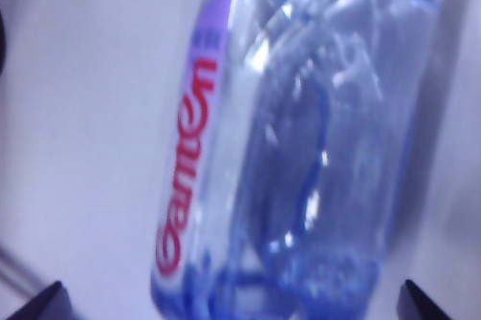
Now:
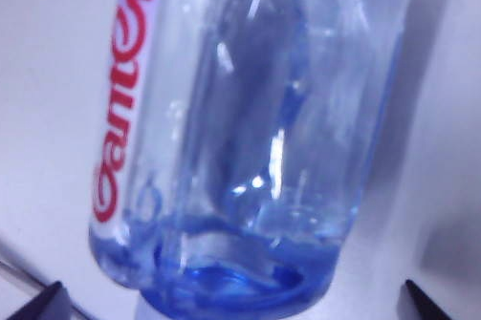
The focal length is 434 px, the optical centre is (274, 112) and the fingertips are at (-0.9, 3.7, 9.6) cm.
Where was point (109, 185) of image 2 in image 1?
[173, 244]
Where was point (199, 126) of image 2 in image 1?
[248, 192]
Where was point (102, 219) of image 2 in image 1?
[165, 273]
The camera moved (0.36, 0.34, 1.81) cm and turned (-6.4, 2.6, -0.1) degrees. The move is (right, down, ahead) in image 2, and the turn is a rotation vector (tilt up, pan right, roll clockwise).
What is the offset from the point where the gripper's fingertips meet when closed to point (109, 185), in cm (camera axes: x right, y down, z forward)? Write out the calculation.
Same point in image 1: (173, 244)
Lens distortion: small
Without the rotation = (173, 244) rotated by (6.4, -2.6, 0.1) degrees = (155, 194)
Parallax in x = 155 − 109 = 46 px
Pixels from centre = 155 − 274 = -119 px
Depth = (focal length × move right − pixels from centre × move ahead) / parallax = (434 × 0.36 − (-119) × 1.81) / 46 = (156.24 − (-215.39)) / 46 = 371.63 / 46 = 8.1 cm
Right of the camera = (x − centre x) × depth / focal length = (109 − 274) × 8.1 / 434 = -3.1 cm
Down from the camera = (y − centre y) × depth / focal length = (185 − 112) × 8.1 / 434 = 1.4 cm
Offset = (right, down, depth) − fingertips = (-3.1, 1.4, 8.1) − (-0.9, 3.7, 9.6) = (-2.2, -2.3, -1.5) cm
Between the fingers? no
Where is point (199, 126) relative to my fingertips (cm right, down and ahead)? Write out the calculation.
Same point in image 1: (248, 192)
Lens distortion: small
Without the rotation = (248, 192) rotated by (6.4, -2.6, 0.1) degrees = (229, 143)
Parallax in x = 229 − 199 = 30 px
Pixels from centre = 229 − 274 = -45 px
Depth = (focal length × move right − pixels from centre × move ahead) / parallax = (434 × 0.36 − (-45) × 1.81) / 30 = (156.24 − (-81.45)) / 30 = 237.69 / 30 = 7.9 cm
Right of the camera = (x − centre x) × depth / focal length = (199 − 274) × 7.9 / 434 = -1.4 cm
Down from the camera = (y − centre y) × depth / focal length = (126 − 112) × 7.9 / 434 = 0.3 cm
Offset = (right, down, depth) − fingertips = (-1.4, 0.3, 7.9) − (-0.9, 3.7, 9.6) = (-0.5, -3.4, -1.7) cm
Between the fingers? no
